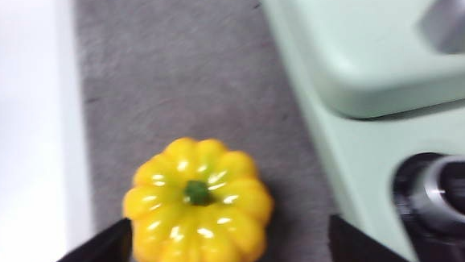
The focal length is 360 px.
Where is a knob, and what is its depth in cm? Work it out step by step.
Pixel: (446, 190)
Edges: (445, 155), (445, 233)
Apparent span = 233 − 155 = 78 px
True span ≈ 3.6 cm
Depth = focal length × true span ÷ apparent span = 360 × 3.6 ÷ 78 = 16.6 cm
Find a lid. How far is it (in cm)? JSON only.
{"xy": [356, 7], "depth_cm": 19.5}
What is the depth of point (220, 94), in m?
0.277
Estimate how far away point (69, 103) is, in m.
0.273
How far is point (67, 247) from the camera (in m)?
0.228
